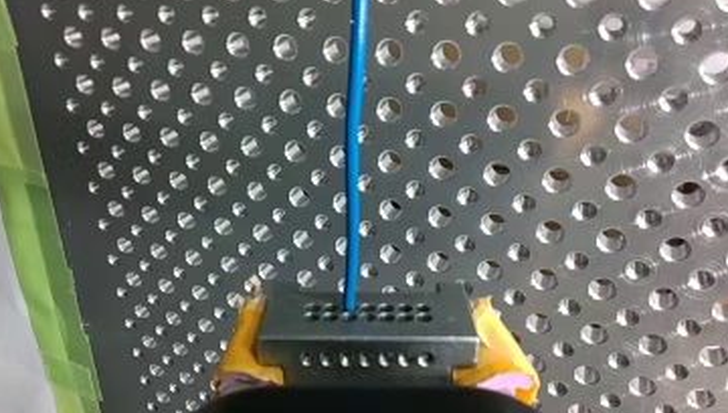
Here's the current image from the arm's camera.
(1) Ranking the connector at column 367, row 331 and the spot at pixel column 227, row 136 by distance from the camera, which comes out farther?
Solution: spot at pixel column 227, row 136
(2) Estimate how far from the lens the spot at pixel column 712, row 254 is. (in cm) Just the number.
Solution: 20.2
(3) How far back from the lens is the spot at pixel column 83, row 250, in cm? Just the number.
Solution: 31.6
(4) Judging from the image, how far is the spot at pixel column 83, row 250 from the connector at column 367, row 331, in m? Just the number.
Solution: 0.243
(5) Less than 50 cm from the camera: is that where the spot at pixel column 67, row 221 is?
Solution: yes
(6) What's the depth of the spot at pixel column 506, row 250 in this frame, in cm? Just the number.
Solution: 22.8
